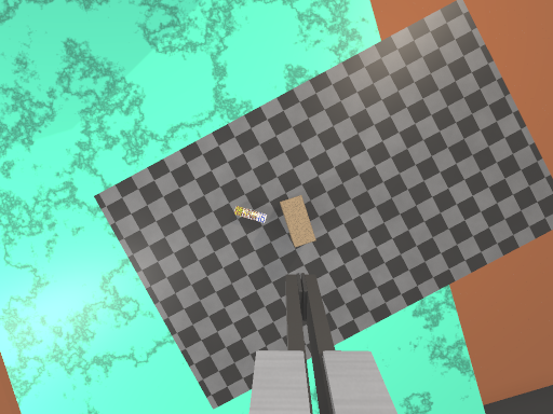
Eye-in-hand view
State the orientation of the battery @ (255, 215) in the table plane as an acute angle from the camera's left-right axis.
17 deg
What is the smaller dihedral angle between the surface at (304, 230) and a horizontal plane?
0 deg
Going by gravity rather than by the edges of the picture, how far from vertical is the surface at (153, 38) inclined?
90 deg
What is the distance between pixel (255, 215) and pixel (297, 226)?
7 centimeters
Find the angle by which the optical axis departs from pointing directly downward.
1 deg
